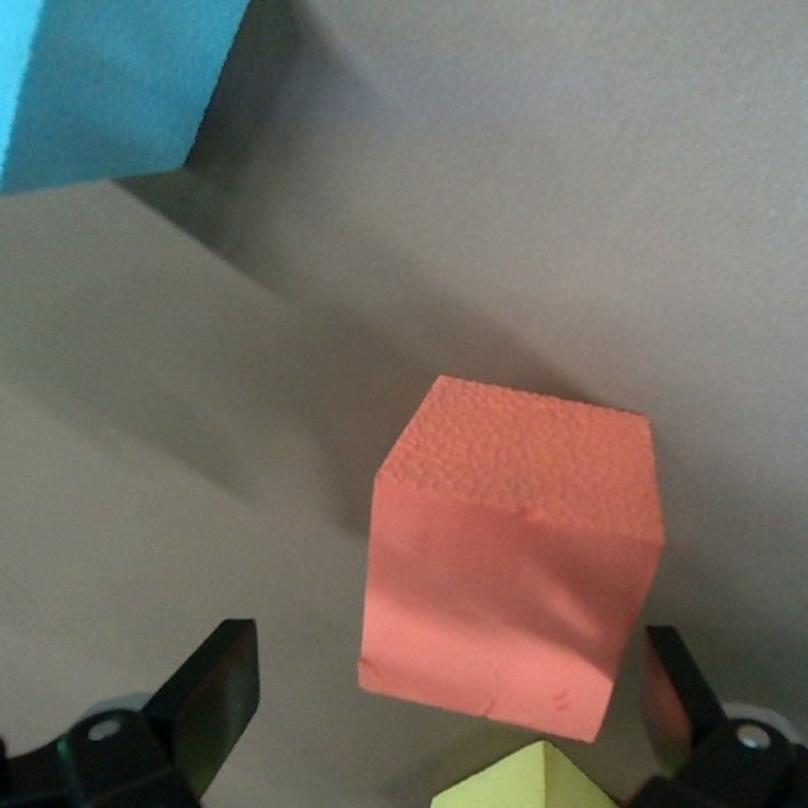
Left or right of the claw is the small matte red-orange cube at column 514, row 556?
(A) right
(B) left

A

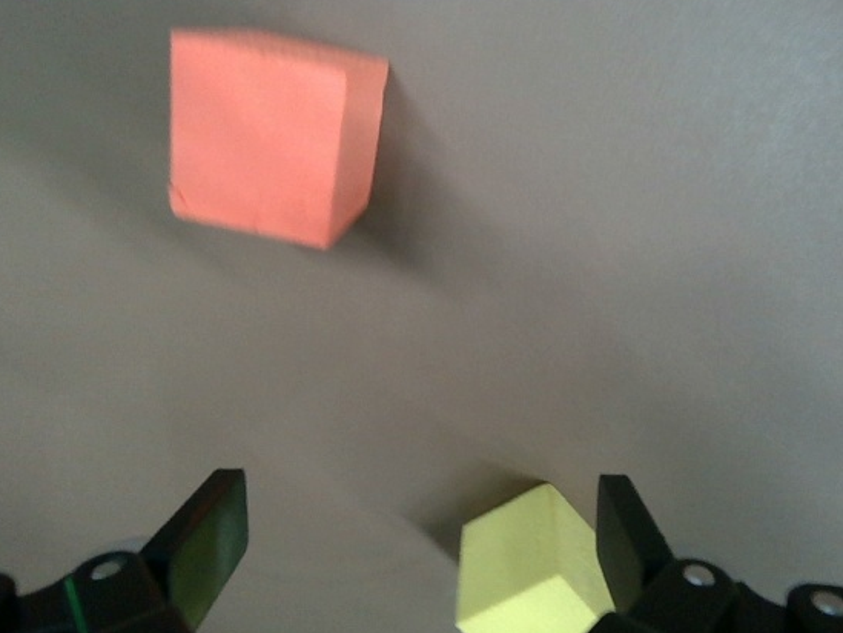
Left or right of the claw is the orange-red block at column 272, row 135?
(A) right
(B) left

B

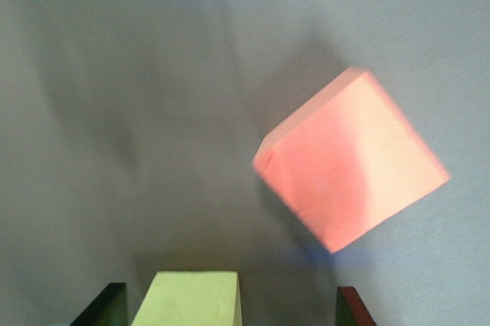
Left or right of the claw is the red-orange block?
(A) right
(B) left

A

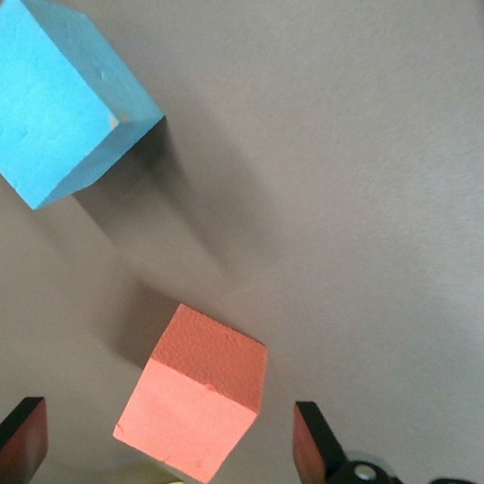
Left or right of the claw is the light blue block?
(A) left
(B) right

A

